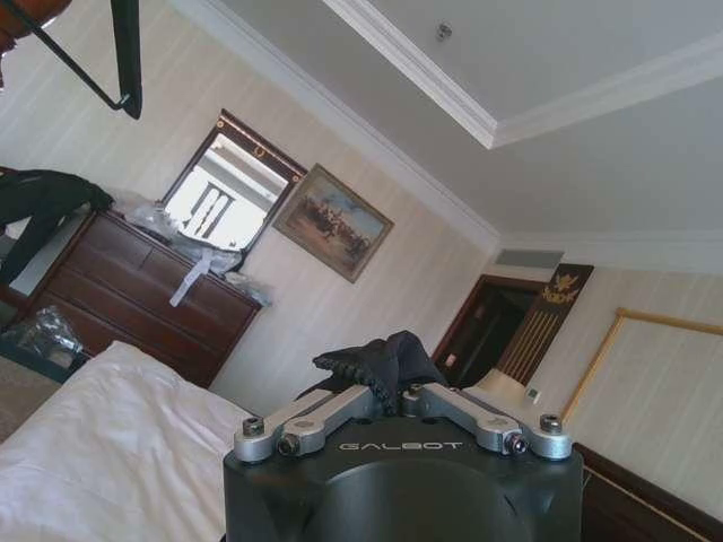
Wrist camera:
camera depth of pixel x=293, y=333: 11.7 feet
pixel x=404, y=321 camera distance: 12.8 feet
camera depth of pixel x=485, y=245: 13.4 feet
